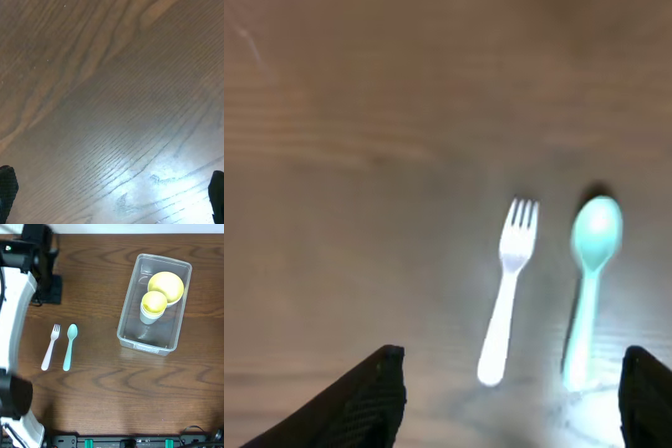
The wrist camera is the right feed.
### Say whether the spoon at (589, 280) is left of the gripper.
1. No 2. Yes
1

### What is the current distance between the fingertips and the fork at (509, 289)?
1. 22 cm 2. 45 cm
1

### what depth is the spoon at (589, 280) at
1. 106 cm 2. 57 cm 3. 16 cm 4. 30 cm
4

